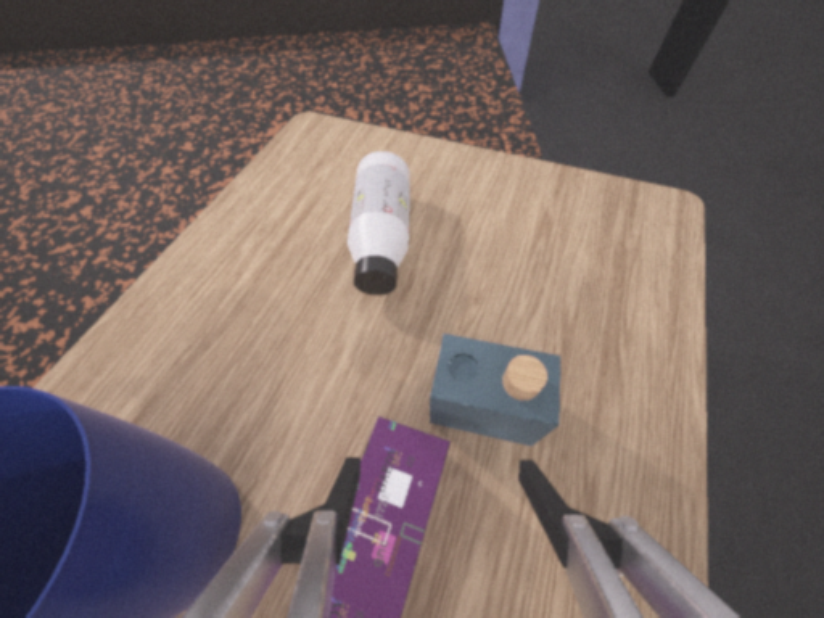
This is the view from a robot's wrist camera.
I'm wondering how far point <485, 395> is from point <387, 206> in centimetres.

15.0 cm

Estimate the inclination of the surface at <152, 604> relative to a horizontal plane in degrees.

87°

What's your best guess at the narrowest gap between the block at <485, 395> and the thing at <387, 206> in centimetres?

6.1 cm

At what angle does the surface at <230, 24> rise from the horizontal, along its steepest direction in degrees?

90°

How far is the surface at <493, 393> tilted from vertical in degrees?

90°

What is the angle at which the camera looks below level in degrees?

59°

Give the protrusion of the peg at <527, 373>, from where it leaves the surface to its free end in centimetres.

1.2 cm

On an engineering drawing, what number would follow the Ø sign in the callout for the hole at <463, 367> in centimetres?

1.6 cm

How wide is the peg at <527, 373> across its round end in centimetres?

1.8 cm

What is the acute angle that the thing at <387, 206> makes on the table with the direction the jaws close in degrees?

90°

